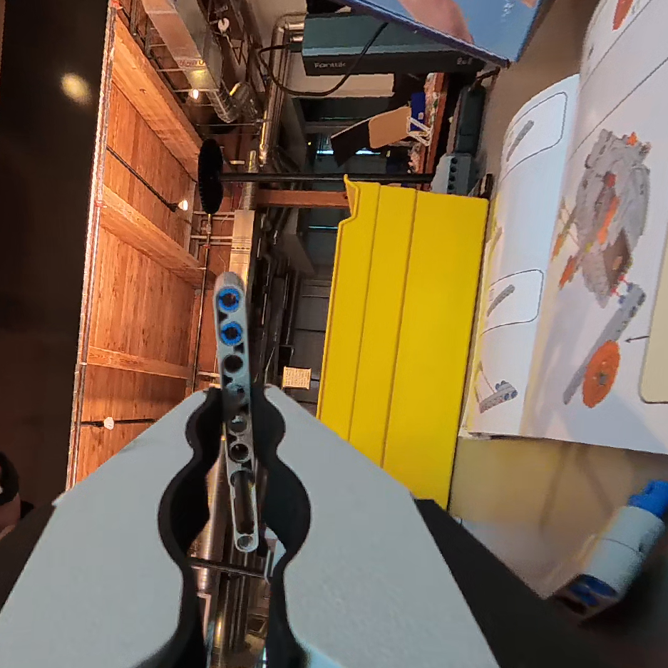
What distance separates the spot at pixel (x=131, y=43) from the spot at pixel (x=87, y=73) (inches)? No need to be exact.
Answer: About 78 in
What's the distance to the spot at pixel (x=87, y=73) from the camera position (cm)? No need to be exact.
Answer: About 313 cm
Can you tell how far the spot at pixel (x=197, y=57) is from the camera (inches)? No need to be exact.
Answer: About 212 in
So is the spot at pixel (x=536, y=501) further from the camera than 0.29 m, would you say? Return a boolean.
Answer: False
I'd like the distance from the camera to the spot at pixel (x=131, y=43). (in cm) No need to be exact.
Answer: About 485 cm
